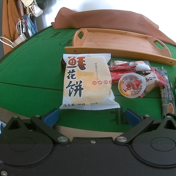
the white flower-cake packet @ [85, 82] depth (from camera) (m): 0.165
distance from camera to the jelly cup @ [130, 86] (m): 0.169
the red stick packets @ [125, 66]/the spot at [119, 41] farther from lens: spot at [119, 41]
